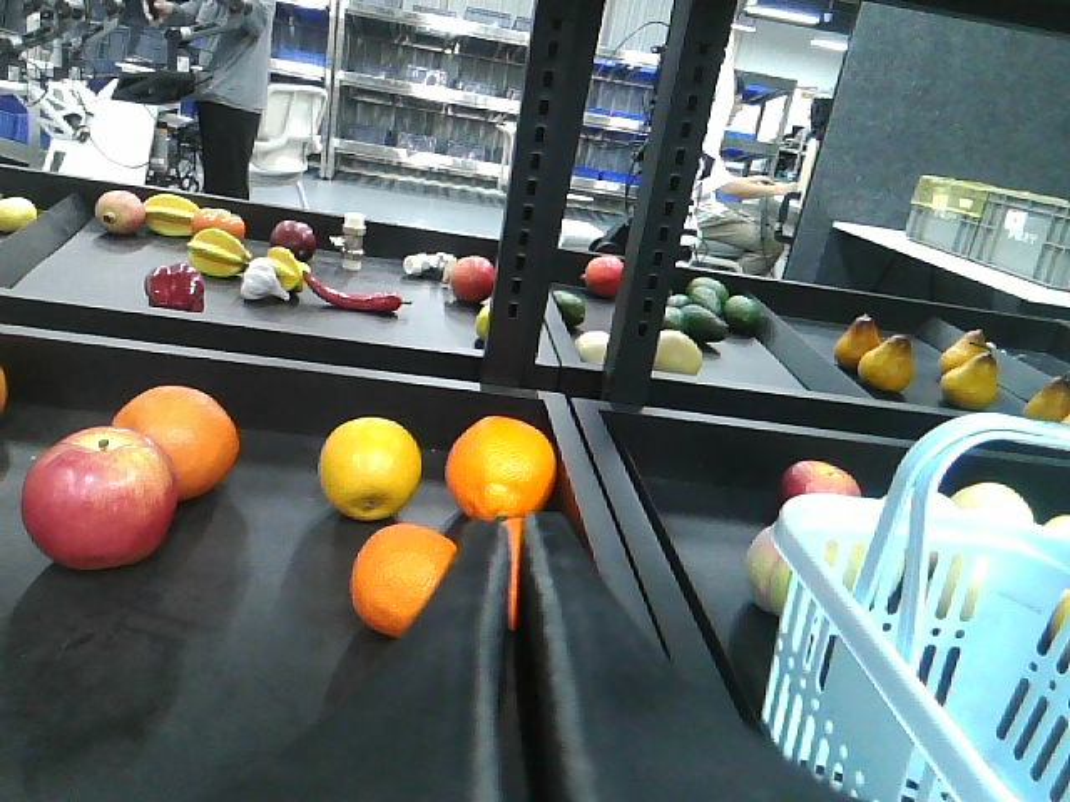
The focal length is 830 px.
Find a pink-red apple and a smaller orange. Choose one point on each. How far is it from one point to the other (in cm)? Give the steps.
Pink-red apple: at (97, 497), depth ≈ 53.1 cm
Smaller orange: at (402, 577), depth ≈ 52.3 cm
Difference in the image plane ≈ 20.1 cm
Depth difference = 53.1 − 52.3 = 0.8 cm
Total distance = √(difference in the image plane² + depth difference²) = √(20.1² + 0.8²) = 20.1 cm
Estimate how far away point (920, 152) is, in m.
3.091
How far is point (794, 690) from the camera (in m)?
0.466
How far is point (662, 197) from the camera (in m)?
0.789
